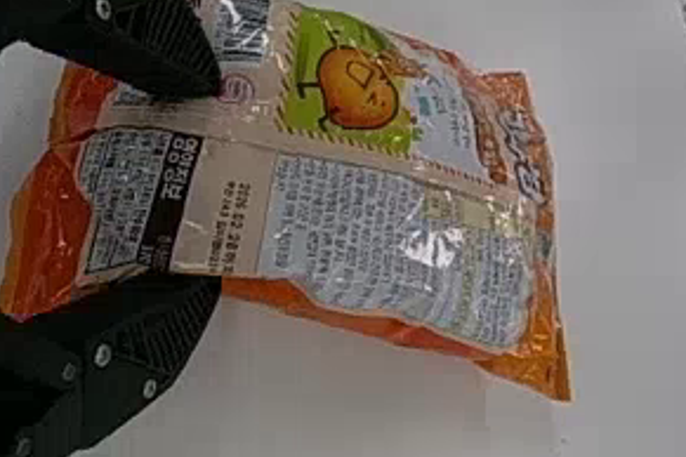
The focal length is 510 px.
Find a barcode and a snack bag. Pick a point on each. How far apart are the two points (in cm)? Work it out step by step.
Barcode: pixel (243, 10), depth ≈ 19.0 cm
Snack bag: pixel (343, 187), depth ≈ 18.2 cm
Offset in the image plane ≈ 7.6 cm
Depth offset = 19.0 - 18.2 = 0.8 cm
Straight-line distance = √(offset in the image plane² + depth offset²) = √(7.6² + 0.8²) = 7.6 cm
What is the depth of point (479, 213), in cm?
20.9
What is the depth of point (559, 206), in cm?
31.6
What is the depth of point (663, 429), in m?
0.28
